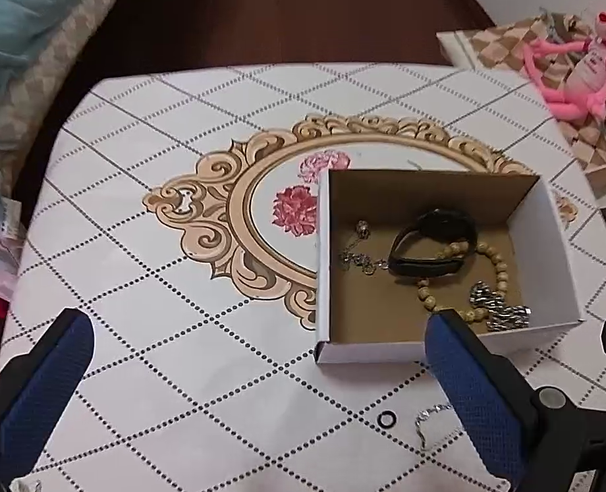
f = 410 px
How far does the camera sit from pixel [327, 379] (centimetres)? Format: JSON
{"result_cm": 27.4}
Of pixel [319, 347] and pixel [557, 154], is the latter farther from the camera? Format: JSON
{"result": true}
State how much farther from the camera pixel [294, 72] is than pixel [375, 216]. Answer in centimetres. Format: JSON
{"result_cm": 10.1}
camera to pixel [583, 364] distance pls
Answer in centimetres. Format: JSON
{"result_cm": 27.3}
Let me check the distance from pixel [375, 216] to pixel [294, 72]. Answer in centimetres. Format: JSON
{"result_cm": 20.6}
